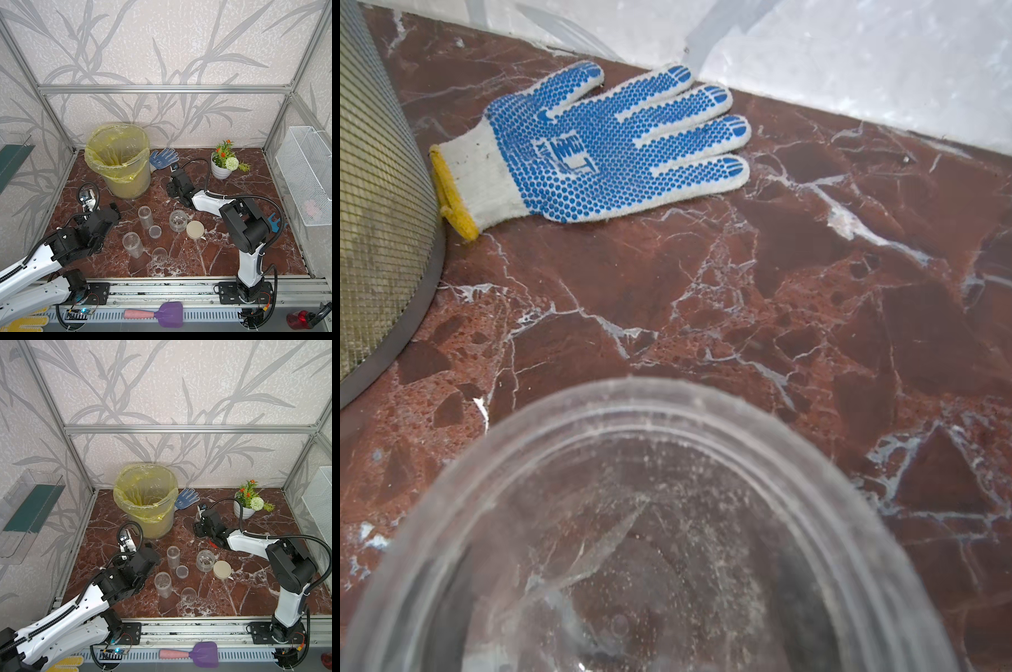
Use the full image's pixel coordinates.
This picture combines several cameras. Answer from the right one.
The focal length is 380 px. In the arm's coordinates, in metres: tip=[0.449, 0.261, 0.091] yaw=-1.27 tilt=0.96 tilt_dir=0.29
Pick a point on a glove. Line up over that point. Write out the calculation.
Glove: at (597, 145)
Spot straight below the gripper: (620, 555)
Error right in the image ~ -0.020 m
Error up in the image ~ 0.233 m
Image right, in the arm's axes = (cos(yaw), sin(yaw)) = (cos(-1.27), sin(-1.27)) = (0.296, -0.955)
Image up, in the arm's axes = (-sin(yaw), cos(yaw)) = (0.955, 0.296)
Move = error right * image right + error up * image up = -0.020 * (0.296, -0.955) + 0.233 * (0.955, 0.296) = (0.217, 0.088) m
Goal = tip + move = (0.449, 0.261) + (0.217, 0.088) = (0.666, 0.349) m
Distance to move = sqrt(0.217**2 + 0.088**2) = 0.234 m
Lined up before moving (within 0.02 m)? 0.234 >= 0.02, so no
